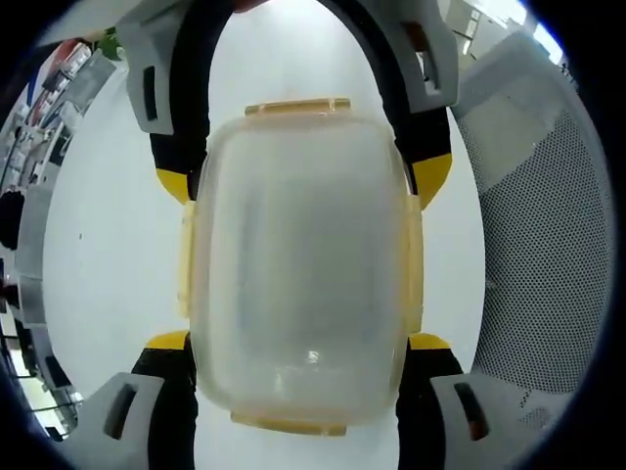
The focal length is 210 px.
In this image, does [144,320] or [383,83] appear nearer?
[383,83]

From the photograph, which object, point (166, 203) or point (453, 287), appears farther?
point (166, 203)

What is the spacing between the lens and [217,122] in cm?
19.7

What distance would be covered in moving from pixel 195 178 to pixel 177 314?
0.467 feet

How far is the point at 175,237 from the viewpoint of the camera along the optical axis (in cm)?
17.7

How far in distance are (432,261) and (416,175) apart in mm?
97

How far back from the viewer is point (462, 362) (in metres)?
0.122

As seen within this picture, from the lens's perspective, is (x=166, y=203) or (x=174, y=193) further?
(x=166, y=203)

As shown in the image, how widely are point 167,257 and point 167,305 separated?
0.050m

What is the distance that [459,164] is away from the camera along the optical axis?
6.15 inches

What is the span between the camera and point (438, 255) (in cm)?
14.6

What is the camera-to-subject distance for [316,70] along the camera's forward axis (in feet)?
0.644

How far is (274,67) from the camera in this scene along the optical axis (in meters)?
0.206

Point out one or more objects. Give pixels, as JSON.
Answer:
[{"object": "white table", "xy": [108, 255]}, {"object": "clear plastic food container", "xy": [298, 264]}, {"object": "grey mesh panel", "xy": [548, 245]}]

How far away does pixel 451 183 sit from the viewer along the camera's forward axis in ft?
0.507

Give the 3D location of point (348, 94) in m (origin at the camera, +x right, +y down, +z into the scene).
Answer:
(0.045, -0.154, 0.183)

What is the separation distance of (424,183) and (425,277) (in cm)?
9.4

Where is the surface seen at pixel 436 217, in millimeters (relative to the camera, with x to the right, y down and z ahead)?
(111, -16, 151)
